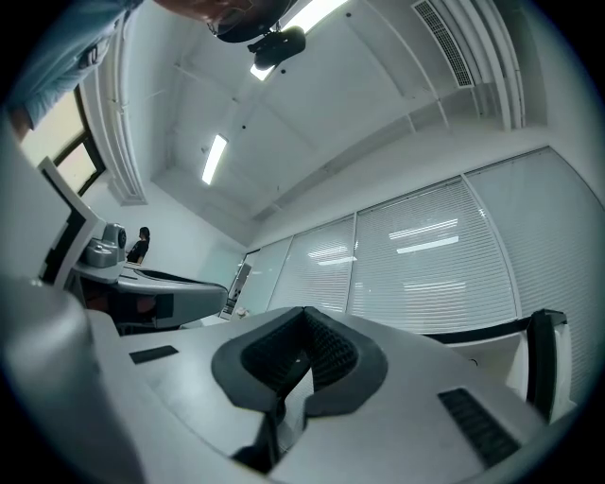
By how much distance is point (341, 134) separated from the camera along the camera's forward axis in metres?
1.748

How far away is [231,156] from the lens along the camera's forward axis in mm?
2361

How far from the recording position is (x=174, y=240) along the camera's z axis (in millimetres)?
2453

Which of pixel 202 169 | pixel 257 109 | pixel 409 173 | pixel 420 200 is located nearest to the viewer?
pixel 420 200

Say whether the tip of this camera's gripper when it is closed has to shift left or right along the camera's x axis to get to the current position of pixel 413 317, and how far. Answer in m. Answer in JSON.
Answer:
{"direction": "right", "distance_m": 0.640}

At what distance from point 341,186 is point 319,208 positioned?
44.8 centimetres

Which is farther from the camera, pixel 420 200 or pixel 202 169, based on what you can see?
pixel 202 169

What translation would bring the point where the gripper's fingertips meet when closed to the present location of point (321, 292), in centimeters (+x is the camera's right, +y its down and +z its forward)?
(15.7, 44.9, 114.7)

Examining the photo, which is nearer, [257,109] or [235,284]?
[257,109]

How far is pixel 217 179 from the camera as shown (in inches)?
113.59

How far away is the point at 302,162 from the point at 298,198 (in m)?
0.840

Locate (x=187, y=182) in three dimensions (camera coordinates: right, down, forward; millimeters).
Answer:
(-2862, -1329, 2783)

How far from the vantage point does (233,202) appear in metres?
3.514

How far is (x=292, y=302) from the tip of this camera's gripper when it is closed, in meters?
1.490

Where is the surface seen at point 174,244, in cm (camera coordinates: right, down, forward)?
(-280.8, 14.6, 244.2)

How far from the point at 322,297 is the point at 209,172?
2.645 meters

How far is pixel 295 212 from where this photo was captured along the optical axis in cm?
266.1

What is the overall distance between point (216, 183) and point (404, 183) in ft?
12.074

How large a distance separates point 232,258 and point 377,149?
3.753 m

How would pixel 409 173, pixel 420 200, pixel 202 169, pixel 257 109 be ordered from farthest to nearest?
pixel 202 169 → pixel 257 109 → pixel 409 173 → pixel 420 200

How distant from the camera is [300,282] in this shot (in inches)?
60.62

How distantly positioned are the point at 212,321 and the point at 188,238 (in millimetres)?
2204

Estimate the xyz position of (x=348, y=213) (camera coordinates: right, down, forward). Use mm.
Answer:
(486, -277, 1577)

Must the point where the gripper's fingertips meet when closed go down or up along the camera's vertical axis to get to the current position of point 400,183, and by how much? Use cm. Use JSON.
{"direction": "up", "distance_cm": 58.8}

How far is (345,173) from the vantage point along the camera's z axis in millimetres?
2107

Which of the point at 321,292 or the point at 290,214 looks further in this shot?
the point at 290,214

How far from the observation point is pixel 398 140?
5.112 ft
